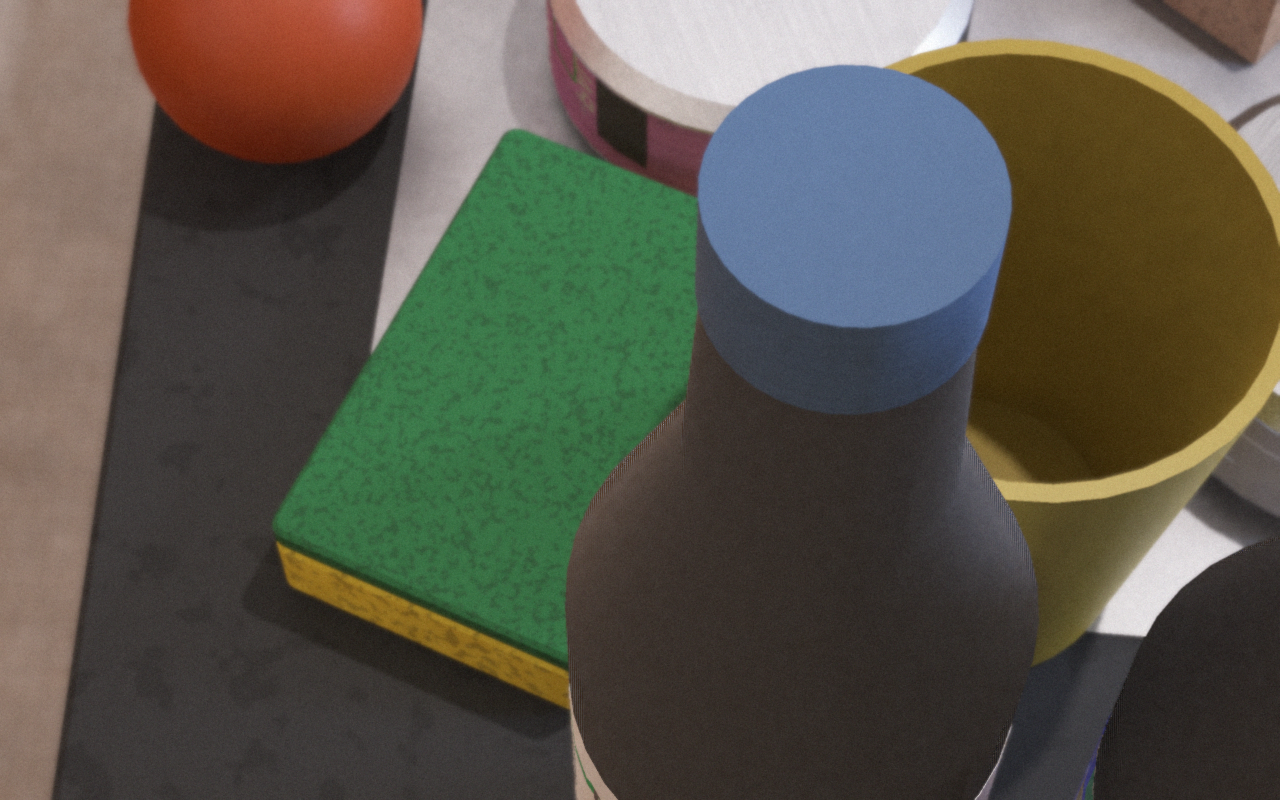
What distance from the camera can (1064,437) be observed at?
494 millimetres

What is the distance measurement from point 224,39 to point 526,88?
0.247 feet

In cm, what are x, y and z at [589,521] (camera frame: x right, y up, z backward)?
(-0.6, -1.5, -33.1)

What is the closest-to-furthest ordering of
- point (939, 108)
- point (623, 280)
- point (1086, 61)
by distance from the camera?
point (939, 108) < point (1086, 61) < point (623, 280)

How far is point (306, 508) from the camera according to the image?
1.523 feet

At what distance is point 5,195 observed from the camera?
4.139ft

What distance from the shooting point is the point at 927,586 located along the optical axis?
0.976ft

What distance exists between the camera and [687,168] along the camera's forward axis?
0.508 meters

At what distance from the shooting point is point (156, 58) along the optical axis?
0.494 metres

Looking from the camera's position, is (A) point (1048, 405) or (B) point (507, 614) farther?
(A) point (1048, 405)

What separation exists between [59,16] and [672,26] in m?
0.872

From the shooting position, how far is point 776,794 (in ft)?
1.035

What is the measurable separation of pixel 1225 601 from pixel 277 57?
23.8 centimetres

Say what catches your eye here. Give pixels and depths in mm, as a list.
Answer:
- sponge [501,411]: 474 mm

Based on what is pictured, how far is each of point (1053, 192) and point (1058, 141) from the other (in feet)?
0.042

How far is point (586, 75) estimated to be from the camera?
50.6cm

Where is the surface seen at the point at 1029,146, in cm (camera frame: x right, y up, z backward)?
(6.5, 4.3, -44.1)

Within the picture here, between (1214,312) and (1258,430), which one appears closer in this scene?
(1214,312)
